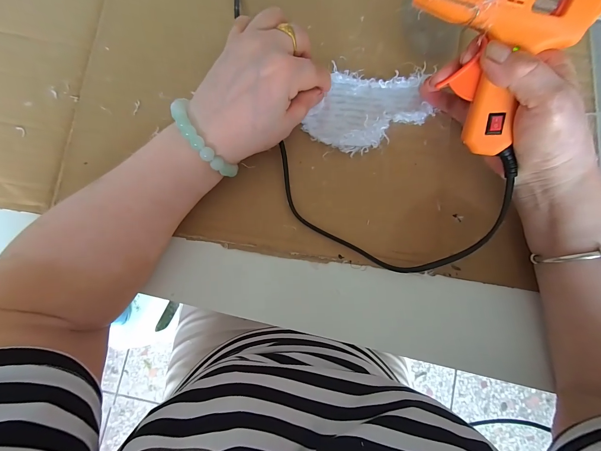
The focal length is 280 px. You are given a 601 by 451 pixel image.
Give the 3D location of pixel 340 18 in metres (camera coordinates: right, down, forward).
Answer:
(0.040, -0.207, 0.276)

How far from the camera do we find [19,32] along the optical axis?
25.6 centimetres

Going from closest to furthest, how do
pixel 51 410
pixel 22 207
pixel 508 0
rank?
pixel 51 410 < pixel 508 0 < pixel 22 207

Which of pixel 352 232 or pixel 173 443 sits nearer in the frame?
pixel 173 443

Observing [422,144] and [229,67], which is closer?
[229,67]

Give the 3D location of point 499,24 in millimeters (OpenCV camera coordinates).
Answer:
(132, -134, 183)

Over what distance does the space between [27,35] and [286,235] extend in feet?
0.999

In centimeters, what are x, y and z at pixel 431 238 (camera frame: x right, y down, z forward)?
(11.9, 1.2, 25.2)

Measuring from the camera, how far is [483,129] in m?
0.210

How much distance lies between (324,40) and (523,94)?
0.180m

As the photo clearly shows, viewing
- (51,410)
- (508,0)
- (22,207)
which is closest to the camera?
(51,410)

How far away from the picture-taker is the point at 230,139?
0.198m

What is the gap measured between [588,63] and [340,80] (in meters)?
0.259

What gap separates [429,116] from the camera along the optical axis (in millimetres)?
264

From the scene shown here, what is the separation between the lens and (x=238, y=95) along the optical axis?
18.9 cm

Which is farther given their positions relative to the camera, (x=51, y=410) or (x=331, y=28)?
(x=331, y=28)

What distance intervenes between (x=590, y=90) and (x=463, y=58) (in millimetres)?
188

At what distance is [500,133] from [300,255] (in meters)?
0.183

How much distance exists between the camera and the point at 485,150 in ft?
0.708

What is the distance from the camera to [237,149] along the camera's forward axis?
20.4 cm

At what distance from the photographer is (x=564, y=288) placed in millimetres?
223

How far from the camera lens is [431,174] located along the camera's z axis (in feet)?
0.854

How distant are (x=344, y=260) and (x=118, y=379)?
1.093 m
